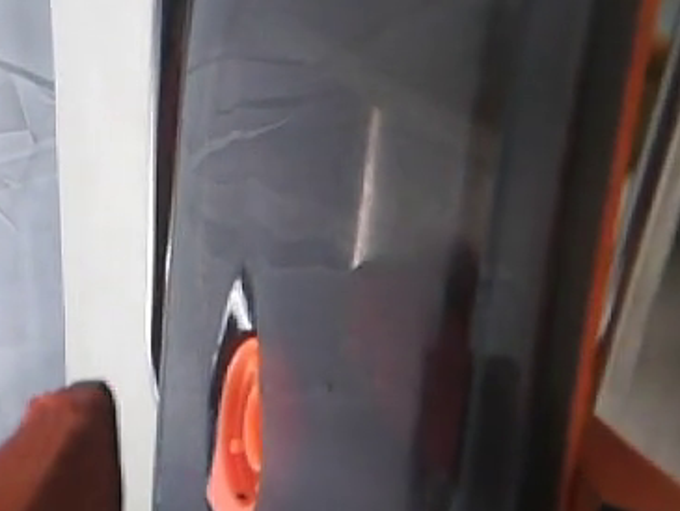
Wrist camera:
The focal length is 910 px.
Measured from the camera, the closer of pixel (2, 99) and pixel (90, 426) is pixel (90, 426).
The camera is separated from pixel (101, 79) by 47 cm.
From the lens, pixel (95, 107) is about 48 cm away.
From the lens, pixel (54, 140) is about 62 cm away.
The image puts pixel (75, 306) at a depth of 58 cm.
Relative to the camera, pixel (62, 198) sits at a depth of 57 cm.
